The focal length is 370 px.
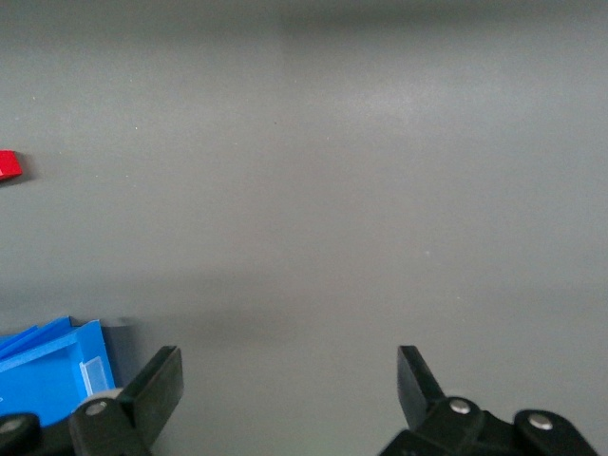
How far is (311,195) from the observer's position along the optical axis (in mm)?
532

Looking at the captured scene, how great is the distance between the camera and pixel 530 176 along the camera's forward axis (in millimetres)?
522

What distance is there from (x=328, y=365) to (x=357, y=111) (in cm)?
38.7

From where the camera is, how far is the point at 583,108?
0.504 metres

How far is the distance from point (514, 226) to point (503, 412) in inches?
12.07

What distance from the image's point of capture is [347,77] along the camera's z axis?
50.2 centimetres

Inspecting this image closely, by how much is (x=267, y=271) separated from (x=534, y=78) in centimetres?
46.1

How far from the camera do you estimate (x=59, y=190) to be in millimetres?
537

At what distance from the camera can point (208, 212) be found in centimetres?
53.9

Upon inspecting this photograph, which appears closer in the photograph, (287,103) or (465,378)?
(287,103)

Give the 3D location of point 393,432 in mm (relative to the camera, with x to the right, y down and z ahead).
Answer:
(143, 334, 600)

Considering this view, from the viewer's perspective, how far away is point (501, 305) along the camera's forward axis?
55.7 centimetres

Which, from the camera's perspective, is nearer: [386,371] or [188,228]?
[188,228]

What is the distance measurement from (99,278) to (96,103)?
0.259 metres

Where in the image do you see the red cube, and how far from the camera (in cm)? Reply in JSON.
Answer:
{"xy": [7, 165], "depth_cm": 51.2}

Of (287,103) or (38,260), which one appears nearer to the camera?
(287,103)

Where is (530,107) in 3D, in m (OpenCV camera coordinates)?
(0.311, -0.169, 0.505)

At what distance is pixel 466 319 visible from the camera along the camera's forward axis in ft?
1.845
